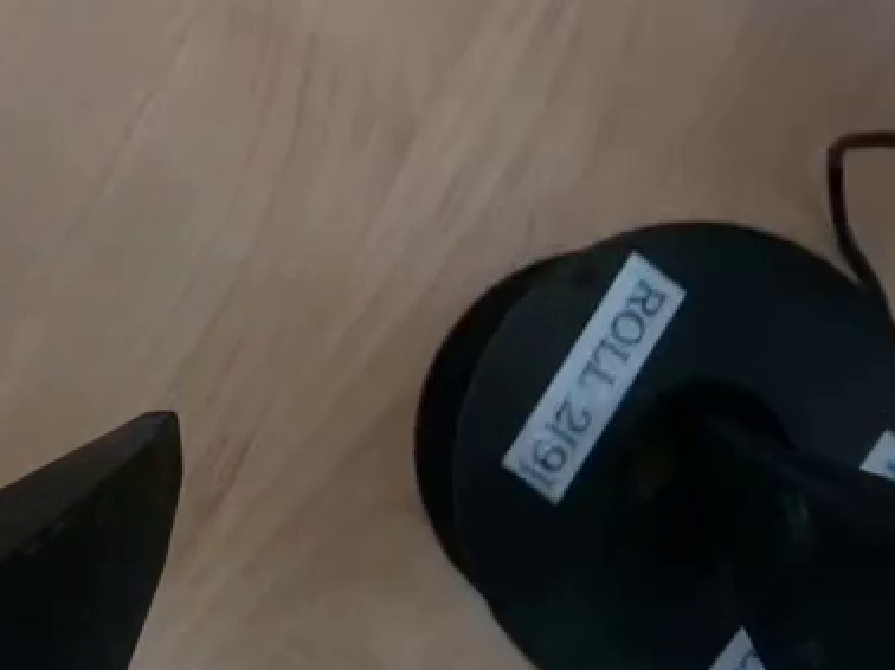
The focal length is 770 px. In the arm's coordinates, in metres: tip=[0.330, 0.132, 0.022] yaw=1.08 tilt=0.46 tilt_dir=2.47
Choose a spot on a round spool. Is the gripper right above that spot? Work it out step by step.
Round spool: at (578, 552)
Spot straight below the gripper: (432, 449)
Error right in the image ≈ 0.018 m
Error up in the image ≈ -0.013 m
Image right, in the arm's axes = (cos(yaw), sin(yaw)) = (cos(1.08), sin(1.08)) = (0.471, 0.882)
Image up, in the arm's axes = (-sin(yaw), cos(yaw)) = (-0.882, 0.471)
Move = error right × image right + error up × image up = 0.018 × (0.471, 0.882) + (-0.013) × (-0.882, 0.471) = (0.020, 0.010) m
New position = tip + move = (0.330, 0.132) + (0.020, 0.010) = (0.350, 0.142) m
Length of the move = √(0.020² + 0.010²) = 0.022 m
Lined up (within 0.02 m)? 0.022 ≥ 0.02, so no
